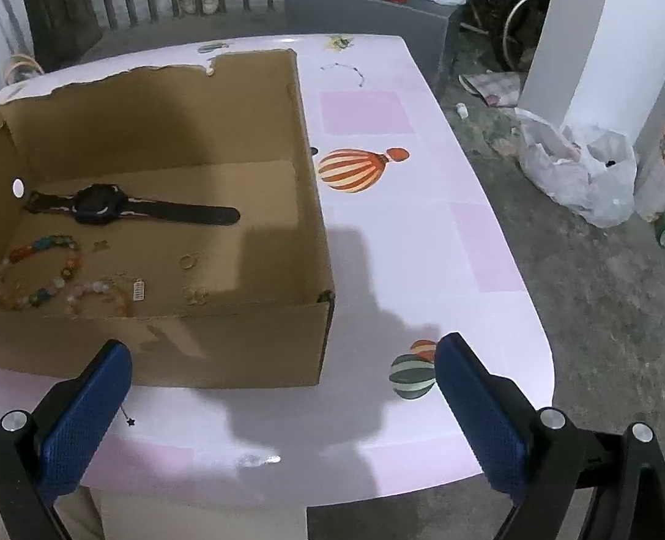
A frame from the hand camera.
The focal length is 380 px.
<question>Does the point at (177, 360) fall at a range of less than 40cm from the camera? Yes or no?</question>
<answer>Yes</answer>
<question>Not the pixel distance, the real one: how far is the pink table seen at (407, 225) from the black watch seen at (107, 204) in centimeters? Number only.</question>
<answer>26.2</answer>
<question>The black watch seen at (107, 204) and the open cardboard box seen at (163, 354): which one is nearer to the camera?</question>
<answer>open cardboard box</answer>
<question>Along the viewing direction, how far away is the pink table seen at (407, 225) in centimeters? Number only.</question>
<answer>31.2</answer>
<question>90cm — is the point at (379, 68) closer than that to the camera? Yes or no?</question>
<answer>Yes</answer>
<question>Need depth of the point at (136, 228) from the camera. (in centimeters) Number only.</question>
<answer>28.7</answer>
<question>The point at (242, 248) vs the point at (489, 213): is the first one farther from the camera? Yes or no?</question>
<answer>No</answer>
